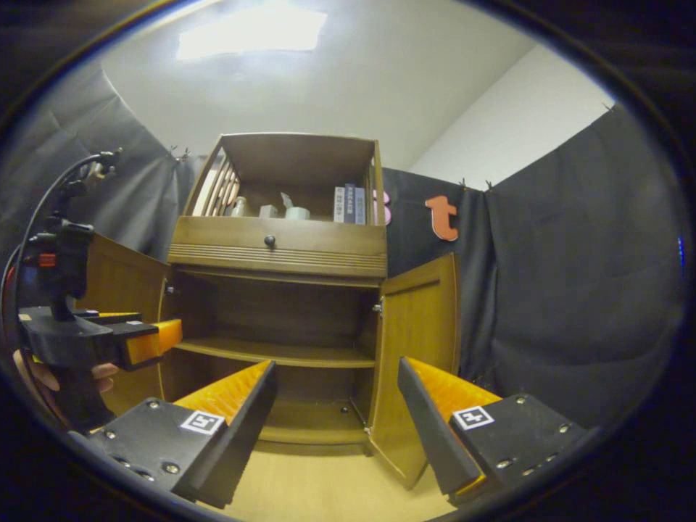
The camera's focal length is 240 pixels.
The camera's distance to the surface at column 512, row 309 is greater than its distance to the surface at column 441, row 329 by 21.8 inches.
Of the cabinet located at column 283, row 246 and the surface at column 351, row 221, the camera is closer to the cabinet located at column 283, row 246.
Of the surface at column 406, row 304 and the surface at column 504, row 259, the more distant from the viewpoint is the surface at column 504, row 259.
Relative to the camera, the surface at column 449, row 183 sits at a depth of 49.3 inches.
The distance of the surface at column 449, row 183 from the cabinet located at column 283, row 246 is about 46.7 inches.
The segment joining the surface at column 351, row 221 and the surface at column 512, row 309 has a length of 33.4 inches.
